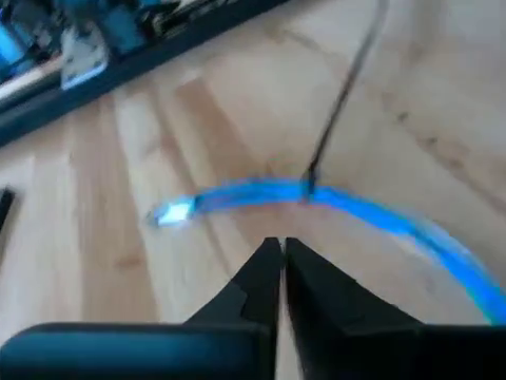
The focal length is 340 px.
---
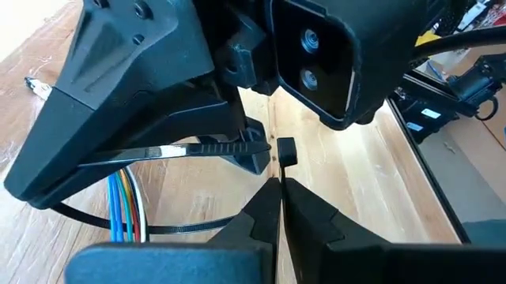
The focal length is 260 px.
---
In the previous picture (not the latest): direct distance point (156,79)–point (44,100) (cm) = 11.8
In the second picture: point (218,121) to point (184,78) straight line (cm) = 2.9
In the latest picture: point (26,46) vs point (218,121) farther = point (26,46)
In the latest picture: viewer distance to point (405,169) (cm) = 32.6
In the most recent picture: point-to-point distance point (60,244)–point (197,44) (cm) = 13.5
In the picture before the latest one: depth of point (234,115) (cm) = 27.2
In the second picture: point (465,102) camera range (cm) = 53.4
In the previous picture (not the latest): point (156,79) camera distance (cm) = 34.9
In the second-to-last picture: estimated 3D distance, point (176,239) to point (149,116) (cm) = 14.6
